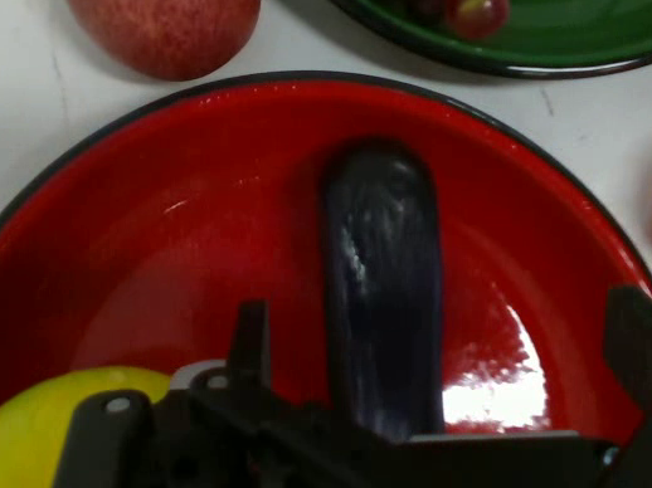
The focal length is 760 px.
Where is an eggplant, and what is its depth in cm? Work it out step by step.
Pixel: (380, 279)
Edge pixels: (325, 293), (442, 286)
Size in the image = sqrt((442 - 325)^2 + (293 - 286)^2) = 117 px
Real size: about 3.6 cm
Distance = focal length * real size / size in the image = 760 * 3.6 / 117 = 23.4 cm
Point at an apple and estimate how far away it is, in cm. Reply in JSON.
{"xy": [15, 462], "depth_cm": 18.6}
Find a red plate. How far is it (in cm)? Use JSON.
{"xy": [185, 243], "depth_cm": 25.9}
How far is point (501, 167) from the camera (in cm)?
24.3
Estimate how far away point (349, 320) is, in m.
0.230
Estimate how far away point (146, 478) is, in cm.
12.4
